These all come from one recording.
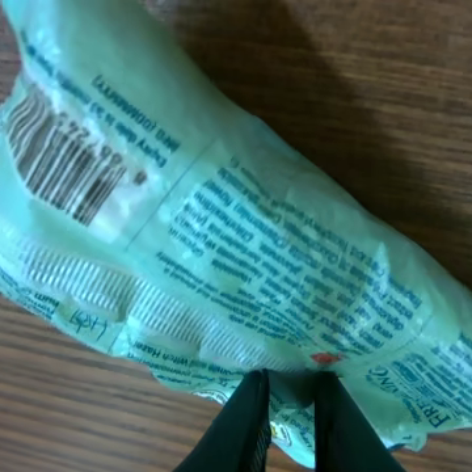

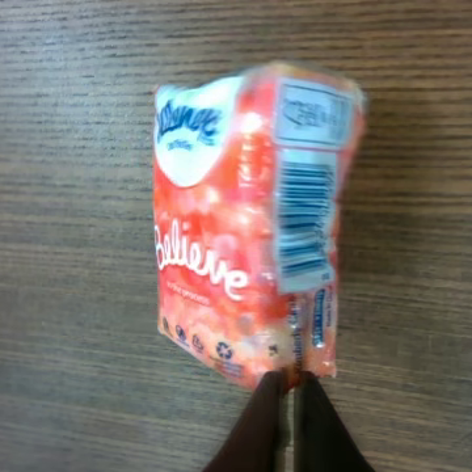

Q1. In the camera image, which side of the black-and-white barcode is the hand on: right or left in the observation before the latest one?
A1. right

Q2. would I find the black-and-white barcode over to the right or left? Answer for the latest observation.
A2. right

